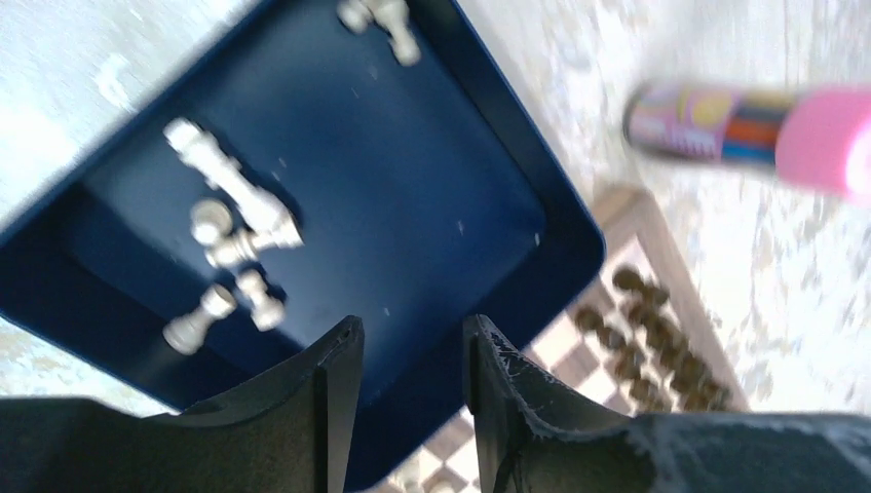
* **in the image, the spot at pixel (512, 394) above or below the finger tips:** below
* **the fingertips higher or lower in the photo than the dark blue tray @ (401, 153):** lower
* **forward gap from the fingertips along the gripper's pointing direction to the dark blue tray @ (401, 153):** 0.105 m
